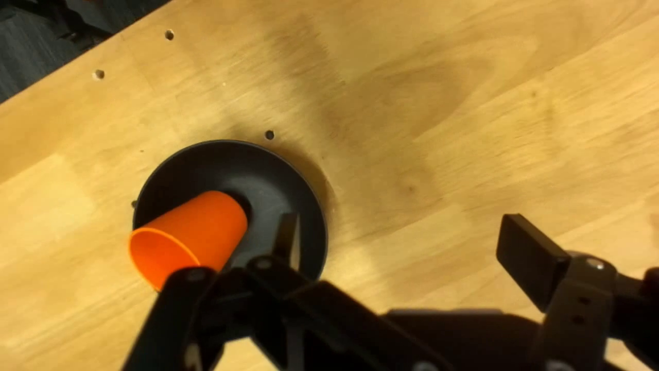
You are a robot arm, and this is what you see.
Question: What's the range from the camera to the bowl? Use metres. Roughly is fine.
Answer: About 0.36 metres

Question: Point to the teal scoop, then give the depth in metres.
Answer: Can't see any teal scoop

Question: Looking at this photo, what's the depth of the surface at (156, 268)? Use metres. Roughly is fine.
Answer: About 0.32 metres

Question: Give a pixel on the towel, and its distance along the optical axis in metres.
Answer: No towel visible

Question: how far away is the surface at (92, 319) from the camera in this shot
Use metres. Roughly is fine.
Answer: About 0.42 metres

